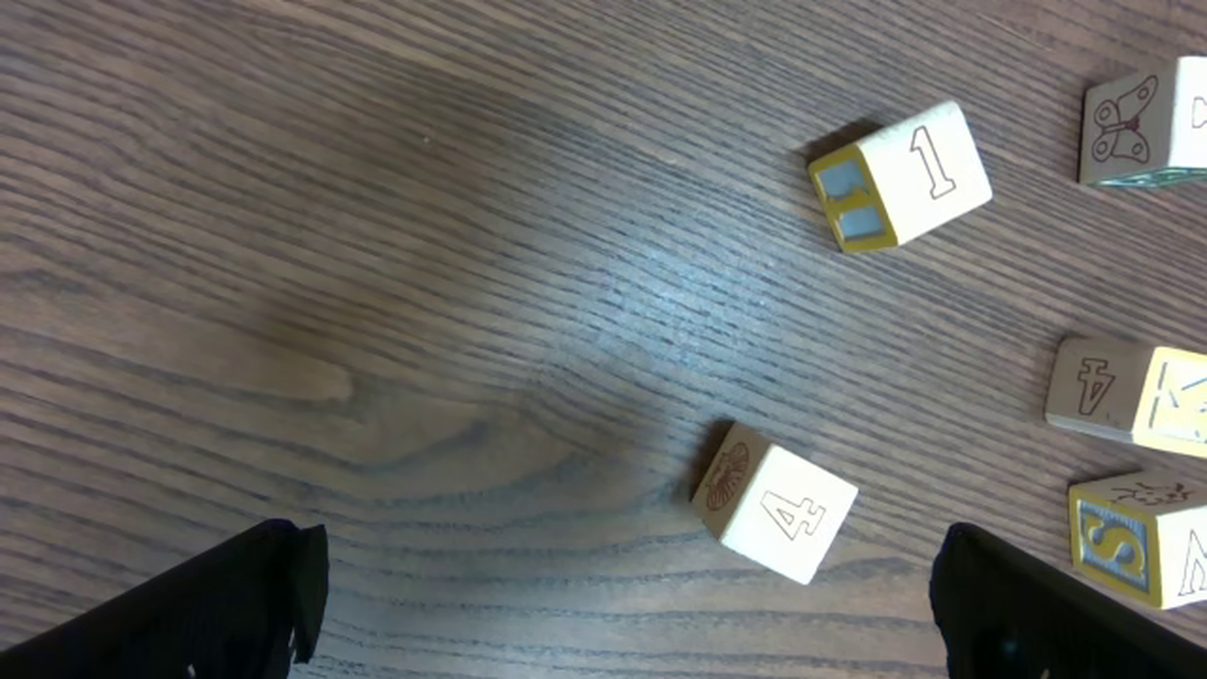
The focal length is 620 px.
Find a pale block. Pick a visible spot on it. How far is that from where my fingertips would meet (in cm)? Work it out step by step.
Where the fingertips would meet: at (600, 559), depth ≈ 9.5 cm
Pale block: at (774, 502), depth ≈ 16.3 cm
Ahead = object depth - fingertip depth = 16.3 - 9.5 = 6.8 cm
Right of the fingertips ≈ 4.5 cm
Down from the fingertips ≈ 0.9 cm
Distance = sqrt(ahead^2 + right^2 + down^2) = sqrt(6.8^2 + 4.5^2 + 0.9^2) = 8.2 cm
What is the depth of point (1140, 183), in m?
0.194
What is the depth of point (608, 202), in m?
0.181
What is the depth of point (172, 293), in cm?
16.6
